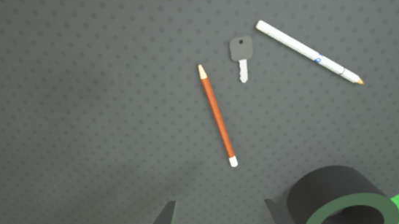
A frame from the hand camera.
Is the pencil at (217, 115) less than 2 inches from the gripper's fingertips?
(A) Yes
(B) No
B
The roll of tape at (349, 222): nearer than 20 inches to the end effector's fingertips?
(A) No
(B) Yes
B
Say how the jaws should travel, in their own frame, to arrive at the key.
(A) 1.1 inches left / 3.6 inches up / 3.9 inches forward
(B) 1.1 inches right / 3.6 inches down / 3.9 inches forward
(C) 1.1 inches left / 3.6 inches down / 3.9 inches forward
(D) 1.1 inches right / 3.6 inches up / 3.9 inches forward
D
